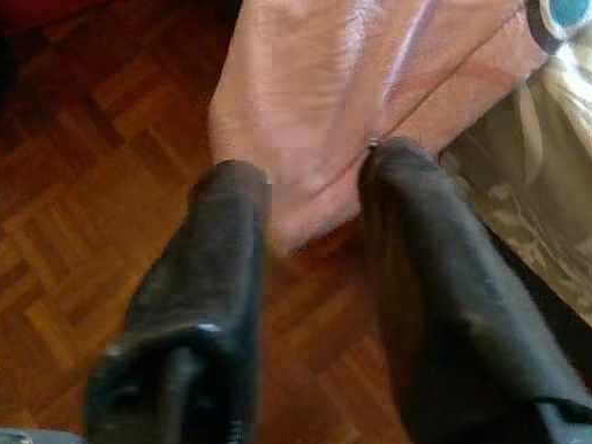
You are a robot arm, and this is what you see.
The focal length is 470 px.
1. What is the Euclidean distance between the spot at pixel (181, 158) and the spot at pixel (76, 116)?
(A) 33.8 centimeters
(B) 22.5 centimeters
B
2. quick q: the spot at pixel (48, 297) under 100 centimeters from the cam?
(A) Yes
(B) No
A
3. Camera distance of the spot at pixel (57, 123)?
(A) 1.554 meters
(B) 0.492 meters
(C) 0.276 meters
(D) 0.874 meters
D
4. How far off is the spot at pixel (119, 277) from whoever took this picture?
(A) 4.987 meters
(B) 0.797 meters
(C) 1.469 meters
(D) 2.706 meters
B
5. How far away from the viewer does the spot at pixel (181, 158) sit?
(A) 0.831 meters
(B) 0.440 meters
A
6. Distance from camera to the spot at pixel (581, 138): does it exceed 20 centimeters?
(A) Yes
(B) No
A
